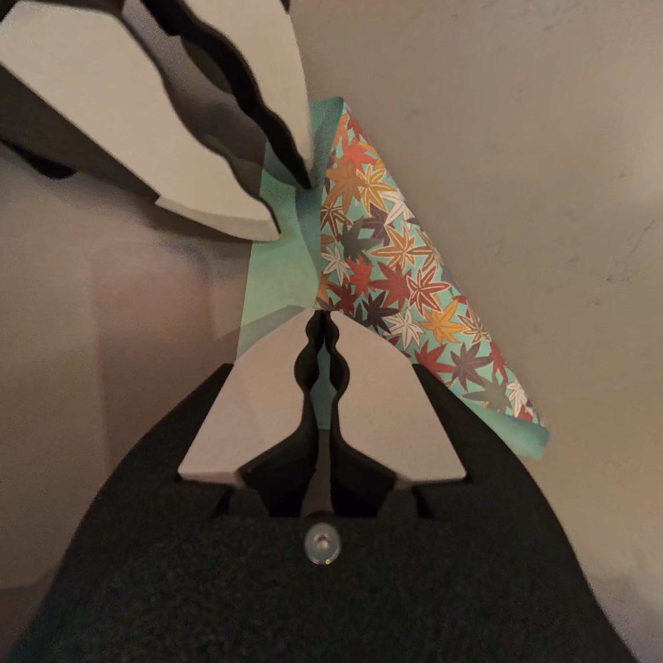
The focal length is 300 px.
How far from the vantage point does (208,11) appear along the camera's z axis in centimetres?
8.3

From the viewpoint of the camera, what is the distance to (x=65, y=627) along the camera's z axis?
0.041 metres

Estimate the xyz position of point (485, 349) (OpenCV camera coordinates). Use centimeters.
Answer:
(6.0, 0.7, 11.7)

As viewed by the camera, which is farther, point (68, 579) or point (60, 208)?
point (60, 208)

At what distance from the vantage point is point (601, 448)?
0.518 feet

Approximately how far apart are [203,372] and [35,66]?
0.107m

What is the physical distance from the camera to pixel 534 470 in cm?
15.4

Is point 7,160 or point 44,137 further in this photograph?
point 7,160

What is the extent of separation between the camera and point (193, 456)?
65mm

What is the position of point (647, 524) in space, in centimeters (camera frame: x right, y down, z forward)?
(16.9, 10.4, 15.9)

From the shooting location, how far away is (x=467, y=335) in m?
0.117

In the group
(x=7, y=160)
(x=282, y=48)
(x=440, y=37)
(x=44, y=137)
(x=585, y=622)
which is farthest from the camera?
(x=440, y=37)

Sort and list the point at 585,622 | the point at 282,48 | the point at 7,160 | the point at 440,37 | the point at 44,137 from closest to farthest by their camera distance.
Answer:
the point at 585,622, the point at 44,137, the point at 282,48, the point at 7,160, the point at 440,37

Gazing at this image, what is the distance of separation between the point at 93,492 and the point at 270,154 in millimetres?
179

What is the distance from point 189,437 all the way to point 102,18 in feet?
0.329

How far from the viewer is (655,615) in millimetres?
158

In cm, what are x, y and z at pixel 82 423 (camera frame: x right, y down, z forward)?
(-11.4, 4.3, 13.2)

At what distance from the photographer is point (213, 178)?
10.1 cm

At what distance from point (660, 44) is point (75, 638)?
0.317m

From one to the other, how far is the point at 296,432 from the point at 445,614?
42 mm

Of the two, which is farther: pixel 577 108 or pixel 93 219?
pixel 577 108

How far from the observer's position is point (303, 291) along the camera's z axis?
0.476ft

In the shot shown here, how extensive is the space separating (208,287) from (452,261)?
12.2cm
